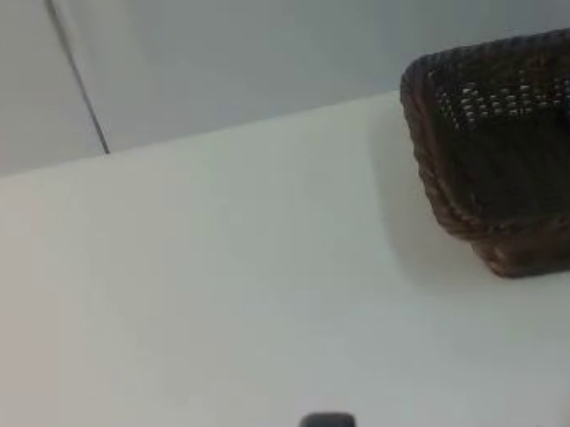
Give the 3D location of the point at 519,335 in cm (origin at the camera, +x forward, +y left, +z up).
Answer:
(61.3, -14.4, -7.5)

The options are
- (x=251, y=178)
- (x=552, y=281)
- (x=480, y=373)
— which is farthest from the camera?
(x=251, y=178)

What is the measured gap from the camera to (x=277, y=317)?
2.155 feet

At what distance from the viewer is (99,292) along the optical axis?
697 mm

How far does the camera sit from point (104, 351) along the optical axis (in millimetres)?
659

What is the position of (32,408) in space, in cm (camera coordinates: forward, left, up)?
(63.7, 15.3, -11.8)

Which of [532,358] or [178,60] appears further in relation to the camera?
[178,60]

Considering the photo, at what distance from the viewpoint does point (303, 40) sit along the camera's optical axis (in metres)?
0.760

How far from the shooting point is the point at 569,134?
0.711 metres

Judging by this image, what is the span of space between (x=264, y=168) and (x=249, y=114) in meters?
0.057

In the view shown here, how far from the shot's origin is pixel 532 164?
696 millimetres

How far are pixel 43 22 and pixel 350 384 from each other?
0.330m

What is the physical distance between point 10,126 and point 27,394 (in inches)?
8.71

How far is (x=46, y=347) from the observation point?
2.200 feet

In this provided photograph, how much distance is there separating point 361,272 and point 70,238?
216mm

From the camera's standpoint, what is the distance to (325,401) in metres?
0.603

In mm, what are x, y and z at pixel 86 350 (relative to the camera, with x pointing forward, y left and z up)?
(663, 126, -87)

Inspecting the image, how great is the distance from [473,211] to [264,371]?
173 mm

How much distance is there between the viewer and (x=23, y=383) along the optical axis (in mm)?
652

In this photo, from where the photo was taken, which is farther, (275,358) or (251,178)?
(251,178)

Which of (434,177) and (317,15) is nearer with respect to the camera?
(434,177)

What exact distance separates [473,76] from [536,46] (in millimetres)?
49

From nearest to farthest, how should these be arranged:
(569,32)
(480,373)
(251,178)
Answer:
(480,373) → (569,32) → (251,178)
